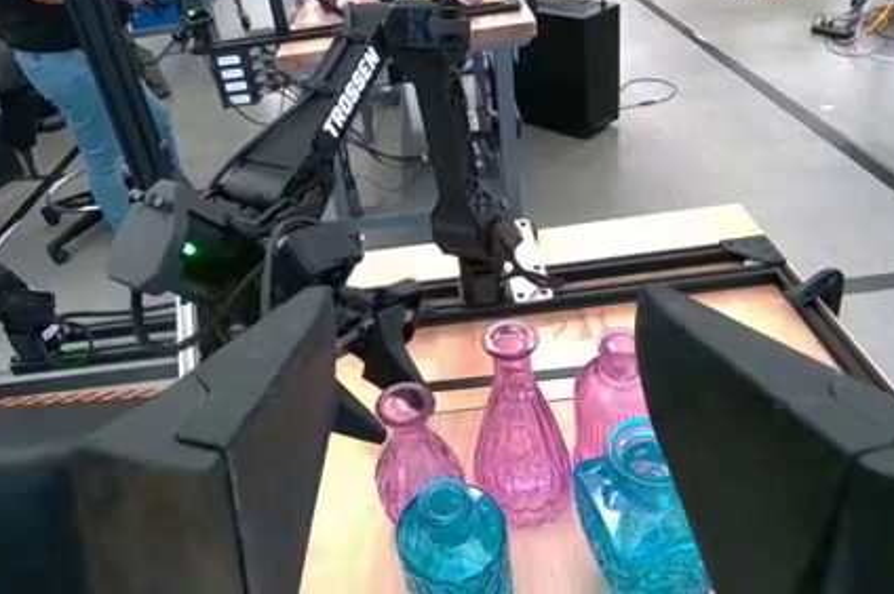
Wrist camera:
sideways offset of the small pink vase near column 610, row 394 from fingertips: 5 in right
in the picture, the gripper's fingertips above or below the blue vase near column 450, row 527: above
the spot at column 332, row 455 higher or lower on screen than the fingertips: lower
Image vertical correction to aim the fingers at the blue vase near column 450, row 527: down
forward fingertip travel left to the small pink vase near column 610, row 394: 11 in
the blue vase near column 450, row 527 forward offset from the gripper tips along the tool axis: 8 in
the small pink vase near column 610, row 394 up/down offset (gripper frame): 9 in down
